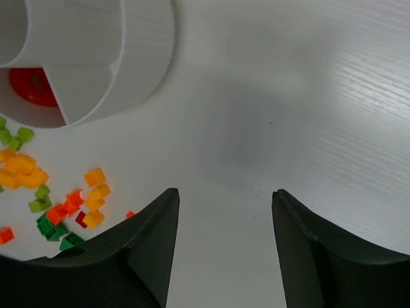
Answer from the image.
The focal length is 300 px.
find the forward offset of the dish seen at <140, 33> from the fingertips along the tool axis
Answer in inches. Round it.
Close to 4 in.
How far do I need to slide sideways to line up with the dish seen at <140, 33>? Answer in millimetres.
Close to 54 mm left.
